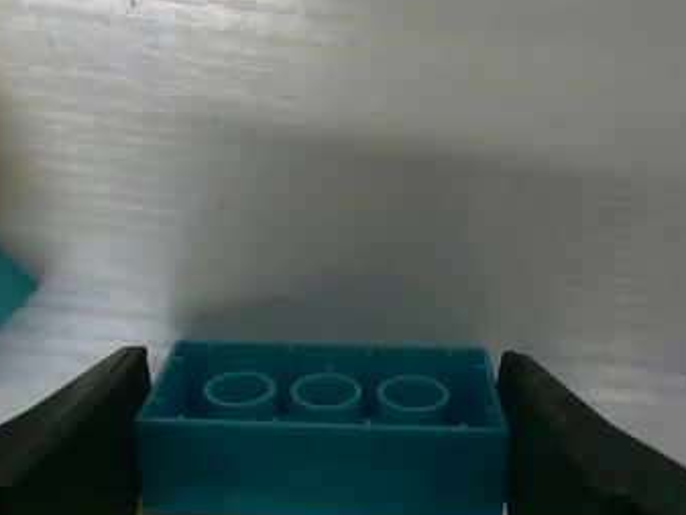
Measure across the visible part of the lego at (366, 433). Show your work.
Real size ≈ 5.8 cm
Edges: (139, 427), (505, 437)
Size in pixels = sqrt((505 - 139)^2 + (437 - 427)^2) = 366 px
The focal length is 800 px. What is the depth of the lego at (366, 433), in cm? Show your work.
Depth = focal length * real size / size in pixels = 800 * 5.8 / 366 = 12.7 cm
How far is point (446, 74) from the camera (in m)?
0.14
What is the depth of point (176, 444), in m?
0.13
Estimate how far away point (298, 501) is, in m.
0.13
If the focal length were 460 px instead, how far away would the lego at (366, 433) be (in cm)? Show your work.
Depth = focal length * real size / size in pixels = 460 * 5.8 / 366 = 7.3 cm
